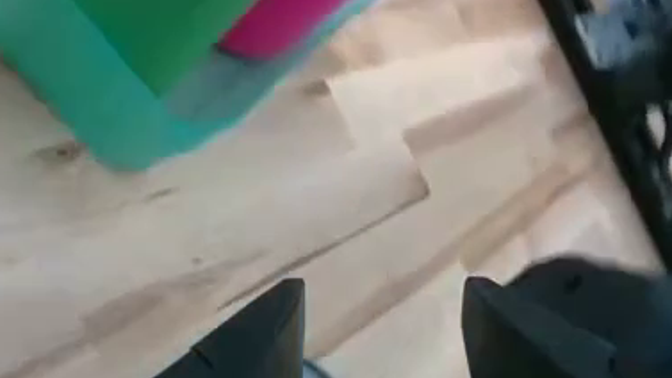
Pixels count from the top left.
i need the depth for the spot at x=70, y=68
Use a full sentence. Measured from the camera, the spot at x=70, y=68 is 20.0 cm away.
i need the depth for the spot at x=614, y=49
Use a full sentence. Measured from the camera, the spot at x=614, y=49 is 58.7 cm away.
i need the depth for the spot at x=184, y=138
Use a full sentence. Measured from the camera, the spot at x=184, y=138 is 19.8 cm away.
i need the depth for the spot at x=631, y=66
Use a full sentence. Measured from the camera, the spot at x=631, y=66 is 53.5 cm away.
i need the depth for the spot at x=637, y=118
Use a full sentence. Measured from the camera, the spot at x=637, y=118 is 56.6 cm away.
